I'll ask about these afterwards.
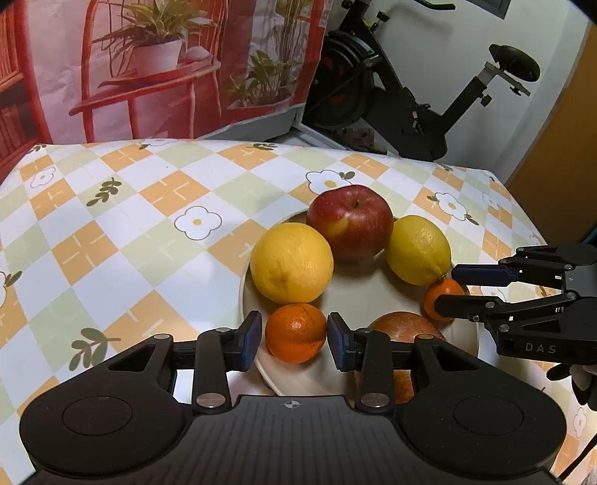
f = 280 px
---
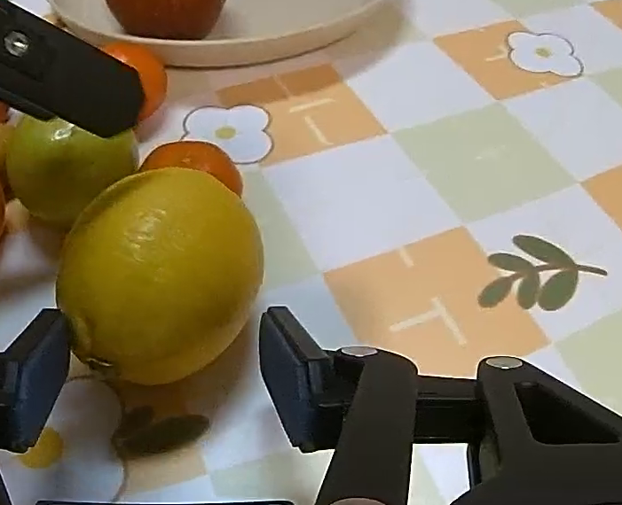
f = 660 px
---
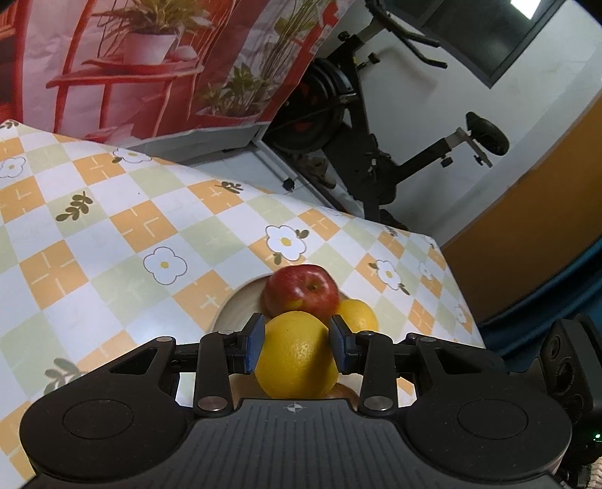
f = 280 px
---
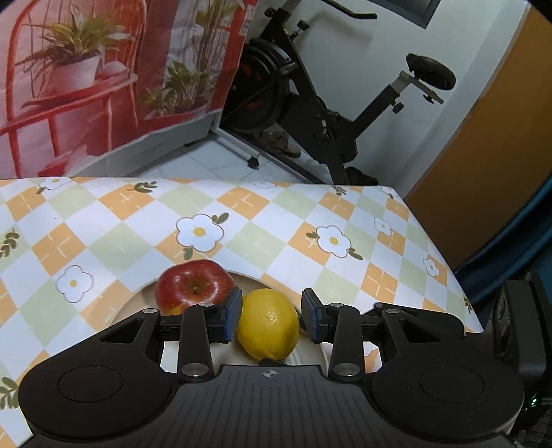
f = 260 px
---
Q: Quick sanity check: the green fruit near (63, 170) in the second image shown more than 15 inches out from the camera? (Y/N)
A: N.
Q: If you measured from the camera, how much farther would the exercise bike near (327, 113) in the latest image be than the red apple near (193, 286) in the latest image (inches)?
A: About 26.1 inches.
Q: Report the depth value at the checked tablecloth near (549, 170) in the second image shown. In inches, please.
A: About 9.9 inches.
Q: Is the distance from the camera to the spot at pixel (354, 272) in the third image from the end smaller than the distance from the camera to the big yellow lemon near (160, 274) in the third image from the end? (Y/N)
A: N.
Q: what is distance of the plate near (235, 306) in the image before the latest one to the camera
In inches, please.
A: About 9.4 inches.
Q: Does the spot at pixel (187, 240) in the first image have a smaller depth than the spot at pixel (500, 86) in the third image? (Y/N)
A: Y.
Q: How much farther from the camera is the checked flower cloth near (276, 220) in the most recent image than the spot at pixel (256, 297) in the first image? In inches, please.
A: 6.3 inches.
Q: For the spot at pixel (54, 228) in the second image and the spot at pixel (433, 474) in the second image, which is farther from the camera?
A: The spot at pixel (54, 228) in the second image.
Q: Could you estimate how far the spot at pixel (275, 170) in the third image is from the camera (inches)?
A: About 51.8 inches.
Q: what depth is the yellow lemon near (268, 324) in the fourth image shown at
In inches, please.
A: About 7.3 inches.
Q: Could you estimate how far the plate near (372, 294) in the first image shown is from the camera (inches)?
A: About 8.8 inches.
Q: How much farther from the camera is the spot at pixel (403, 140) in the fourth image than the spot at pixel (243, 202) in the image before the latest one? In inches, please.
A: 30.6 inches.
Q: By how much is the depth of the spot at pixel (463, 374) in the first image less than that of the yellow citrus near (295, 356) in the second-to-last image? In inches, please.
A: 3.1 inches.
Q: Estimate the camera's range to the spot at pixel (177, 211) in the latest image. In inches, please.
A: About 11.9 inches.
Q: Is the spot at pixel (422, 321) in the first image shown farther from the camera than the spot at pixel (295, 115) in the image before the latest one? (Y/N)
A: N.
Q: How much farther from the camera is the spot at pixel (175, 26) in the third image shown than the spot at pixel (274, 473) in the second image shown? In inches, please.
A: 11.1 inches.
